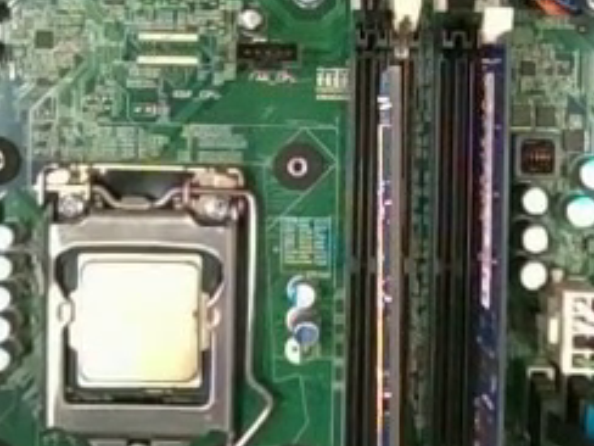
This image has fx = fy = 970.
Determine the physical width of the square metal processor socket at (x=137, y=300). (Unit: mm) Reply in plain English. That'd be about 31 mm.
